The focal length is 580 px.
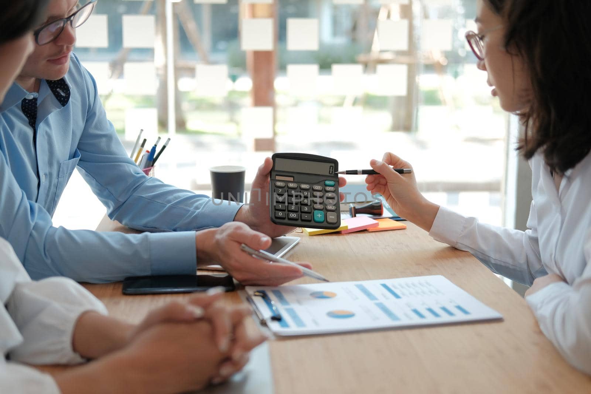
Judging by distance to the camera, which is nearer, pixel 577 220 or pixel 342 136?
pixel 577 220

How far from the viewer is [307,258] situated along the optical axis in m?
1.26

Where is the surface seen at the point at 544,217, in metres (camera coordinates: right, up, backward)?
(0.53, -0.04, -1.22)

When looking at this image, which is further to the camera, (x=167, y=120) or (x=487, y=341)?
(x=167, y=120)

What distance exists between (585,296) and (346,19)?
1.98m

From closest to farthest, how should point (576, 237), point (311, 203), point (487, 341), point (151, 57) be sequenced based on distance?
point (487, 341) → point (576, 237) → point (311, 203) → point (151, 57)

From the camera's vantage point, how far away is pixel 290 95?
2.61 metres

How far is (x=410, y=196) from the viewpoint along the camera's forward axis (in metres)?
1.42

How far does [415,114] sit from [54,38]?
188 centimetres

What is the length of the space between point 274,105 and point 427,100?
0.77 m

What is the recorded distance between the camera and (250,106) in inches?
103

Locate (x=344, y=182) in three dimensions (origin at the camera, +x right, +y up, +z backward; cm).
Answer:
(12, 4, -141)

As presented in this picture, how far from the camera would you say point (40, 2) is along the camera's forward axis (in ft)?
2.42

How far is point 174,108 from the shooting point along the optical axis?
103 inches

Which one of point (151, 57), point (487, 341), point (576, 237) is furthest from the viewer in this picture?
point (151, 57)

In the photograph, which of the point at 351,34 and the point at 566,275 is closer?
the point at 566,275

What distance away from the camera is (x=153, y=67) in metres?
2.51

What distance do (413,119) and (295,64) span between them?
2.14 feet

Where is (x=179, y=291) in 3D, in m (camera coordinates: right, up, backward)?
(-0.21, -0.17, -1.05)

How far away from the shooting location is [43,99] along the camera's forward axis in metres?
1.39

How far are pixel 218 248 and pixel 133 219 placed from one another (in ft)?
1.47

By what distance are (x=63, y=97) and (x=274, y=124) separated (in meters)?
1.30

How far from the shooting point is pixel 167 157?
268 centimetres
